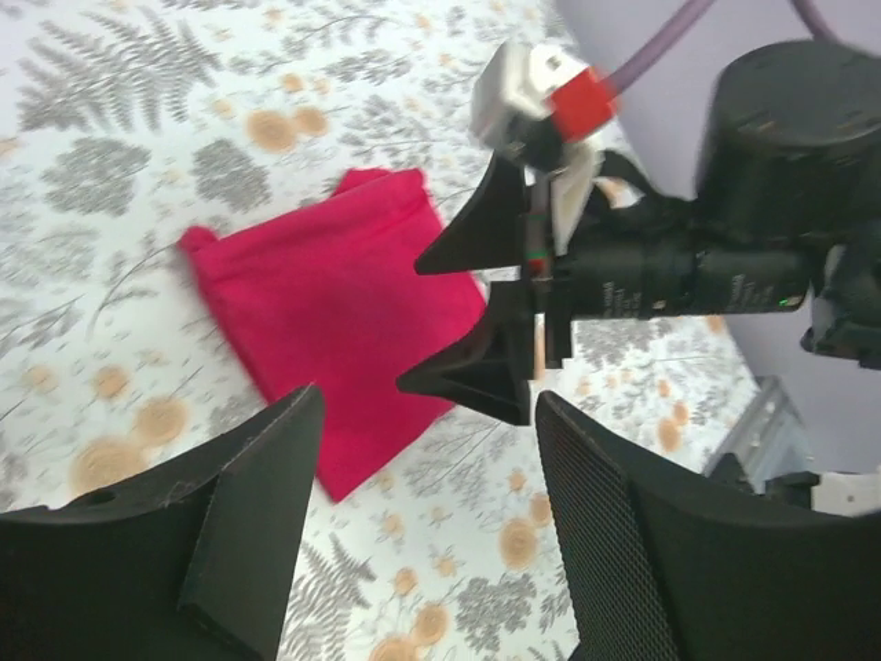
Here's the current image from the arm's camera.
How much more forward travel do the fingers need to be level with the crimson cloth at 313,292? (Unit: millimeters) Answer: 205
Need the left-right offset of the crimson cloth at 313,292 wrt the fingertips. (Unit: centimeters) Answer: left 8.8
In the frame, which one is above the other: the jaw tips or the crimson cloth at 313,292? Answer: the crimson cloth at 313,292
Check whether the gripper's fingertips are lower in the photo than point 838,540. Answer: no
